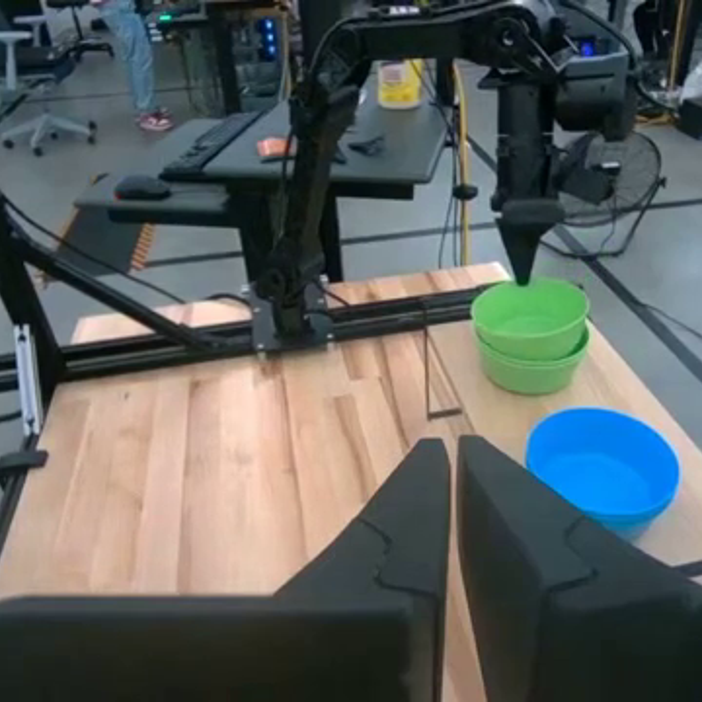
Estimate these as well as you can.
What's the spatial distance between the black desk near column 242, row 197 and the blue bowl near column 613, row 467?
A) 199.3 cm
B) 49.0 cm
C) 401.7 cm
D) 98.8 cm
D
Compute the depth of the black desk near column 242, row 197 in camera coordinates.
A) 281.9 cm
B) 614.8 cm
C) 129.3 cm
C
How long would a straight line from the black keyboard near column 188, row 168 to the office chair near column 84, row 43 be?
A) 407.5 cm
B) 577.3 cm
A
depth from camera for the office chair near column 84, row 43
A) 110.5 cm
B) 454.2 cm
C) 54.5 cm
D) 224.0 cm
B
